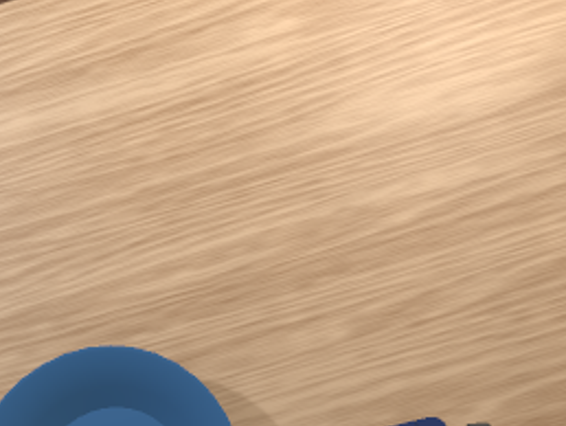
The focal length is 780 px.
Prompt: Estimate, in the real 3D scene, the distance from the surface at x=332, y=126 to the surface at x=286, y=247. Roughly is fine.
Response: about 0.09 m

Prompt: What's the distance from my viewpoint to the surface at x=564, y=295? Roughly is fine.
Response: about 0.47 m

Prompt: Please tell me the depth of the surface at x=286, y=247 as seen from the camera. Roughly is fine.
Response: about 0.50 m

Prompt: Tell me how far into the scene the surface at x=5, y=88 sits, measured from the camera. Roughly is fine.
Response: about 0.55 m

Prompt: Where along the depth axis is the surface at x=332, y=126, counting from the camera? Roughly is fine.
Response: about 0.52 m

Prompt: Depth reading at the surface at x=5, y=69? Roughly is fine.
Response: about 0.56 m

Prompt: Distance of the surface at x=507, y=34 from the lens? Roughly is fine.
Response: about 0.52 m

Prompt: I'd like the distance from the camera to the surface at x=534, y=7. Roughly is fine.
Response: about 0.52 m

